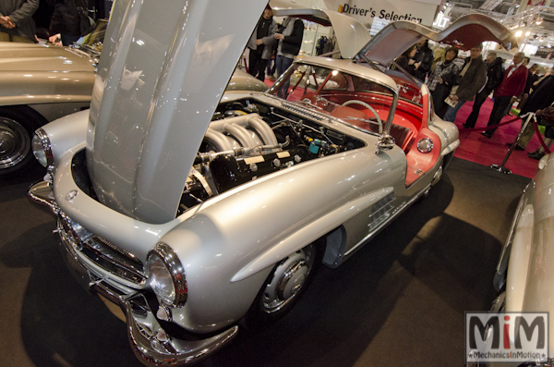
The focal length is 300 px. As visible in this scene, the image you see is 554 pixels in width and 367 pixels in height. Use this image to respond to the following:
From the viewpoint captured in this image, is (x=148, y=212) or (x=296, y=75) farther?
(x=296, y=75)

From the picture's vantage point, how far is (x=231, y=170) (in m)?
1.70

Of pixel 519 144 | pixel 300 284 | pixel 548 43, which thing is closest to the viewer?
pixel 300 284

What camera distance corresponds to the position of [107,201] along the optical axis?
146 centimetres

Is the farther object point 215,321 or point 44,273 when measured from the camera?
point 44,273

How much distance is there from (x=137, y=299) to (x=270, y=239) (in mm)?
612

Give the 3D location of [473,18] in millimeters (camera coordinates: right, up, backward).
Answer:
(1743, 1460, -2689)

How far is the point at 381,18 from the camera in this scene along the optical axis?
24.6 feet

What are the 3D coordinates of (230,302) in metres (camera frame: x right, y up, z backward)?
(-0.19, -0.49, -1.25)

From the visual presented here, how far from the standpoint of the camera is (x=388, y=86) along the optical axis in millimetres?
2475

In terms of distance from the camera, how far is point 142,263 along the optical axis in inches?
50.8

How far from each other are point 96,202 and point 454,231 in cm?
323

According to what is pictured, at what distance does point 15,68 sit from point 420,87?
4087 millimetres

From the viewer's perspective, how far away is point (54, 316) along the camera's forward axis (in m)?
1.66

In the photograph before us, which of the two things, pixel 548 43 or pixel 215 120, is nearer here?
pixel 215 120

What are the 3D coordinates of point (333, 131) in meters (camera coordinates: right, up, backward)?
(0.43, 0.40, -2.31)

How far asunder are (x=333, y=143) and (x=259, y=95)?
93 centimetres

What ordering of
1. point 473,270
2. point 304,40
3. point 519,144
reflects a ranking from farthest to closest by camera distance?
point 304,40, point 519,144, point 473,270

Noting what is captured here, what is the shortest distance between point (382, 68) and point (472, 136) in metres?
4.70

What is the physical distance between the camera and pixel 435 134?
3.16 metres

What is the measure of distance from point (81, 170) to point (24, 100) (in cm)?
143

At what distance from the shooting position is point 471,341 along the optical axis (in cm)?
193

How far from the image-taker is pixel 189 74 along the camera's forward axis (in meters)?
1.18
